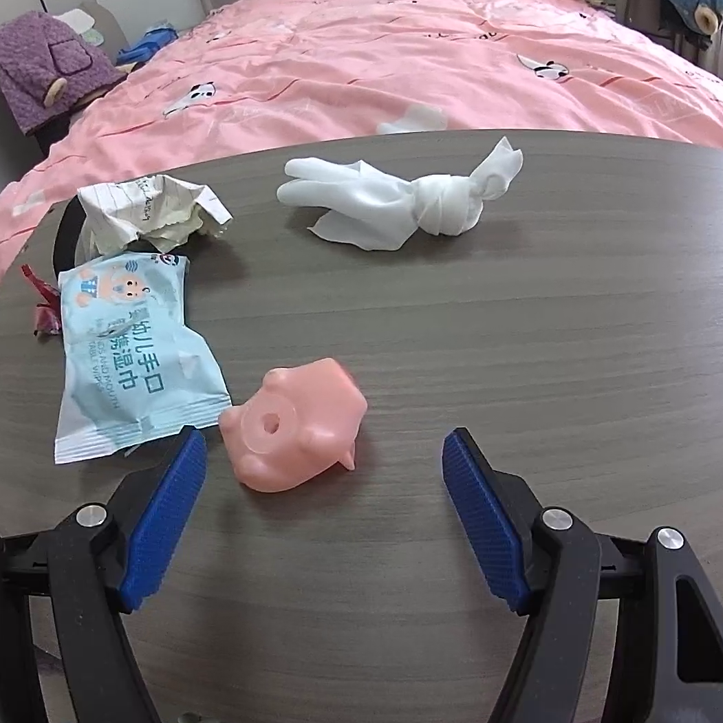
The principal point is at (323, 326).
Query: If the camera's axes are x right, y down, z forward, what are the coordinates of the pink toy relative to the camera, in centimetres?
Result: (-0.9, 2.9, 11.5)
